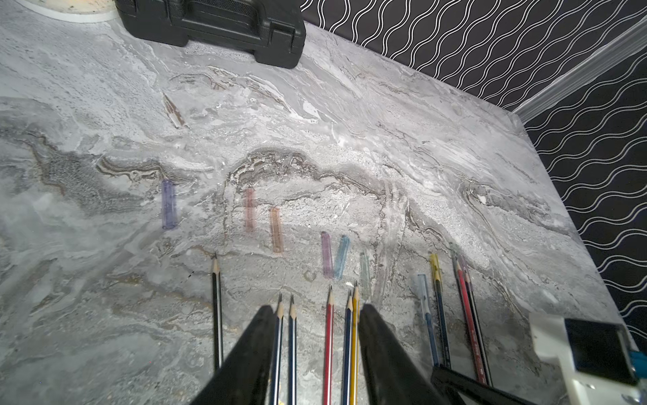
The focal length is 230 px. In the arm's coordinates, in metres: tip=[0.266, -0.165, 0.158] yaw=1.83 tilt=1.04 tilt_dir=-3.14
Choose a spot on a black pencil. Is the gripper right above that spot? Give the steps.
Black pencil: at (216, 298)
Going straight down, the gripper lands at: (258, 325)
Gap right in the image ≈ -0.040 m
Gap up in the image ≈ 0.019 m
Image right, in the arm's axes = (cos(yaw), sin(yaw)) = (cos(1.83), sin(1.83)) = (-0.256, 0.967)
Image up, in the arm's axes = (-sin(yaw), cos(yaw)) = (-0.967, -0.256)
Move = gap right * image right + gap up * image up = -0.040 * (-0.256, 0.967) + 0.019 * (-0.967, -0.256) = (-0.008, -0.044) m
Goal = tip + move = (0.266, -0.165) + (-0.008, -0.044) = (0.258, -0.209) m
Distance to move = sqrt((-0.008)^2 + (-0.044)^2) = 0.045 m
Lined up (within 0.02 m)? 0.045 >= 0.02, so no
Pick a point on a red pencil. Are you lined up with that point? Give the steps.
Red pencil: at (329, 363)
Going straight down, the gripper lands at: (258, 325)
Gap right in the image ≈ 0.070 m
Gap up in the image ≈ -0.030 m
Image right, in the arm's axes = (cos(yaw), sin(yaw)) = (cos(1.83), sin(1.83)) = (-0.256, 0.967)
Image up, in the arm's axes = (-sin(yaw), cos(yaw)) = (-0.967, -0.256)
Move = gap right * image right + gap up * image up = 0.070 * (-0.256, 0.967) + (-0.030) * (-0.967, -0.256) = (0.011, 0.075) m
Goal = tip + move = (0.266, -0.165) + (0.011, 0.075) = (0.277, -0.090) m
Distance to move = sqrt(0.011^2 + 0.075^2) = 0.076 m
Lined up (within 0.02 m)? 0.076 >= 0.02, so no
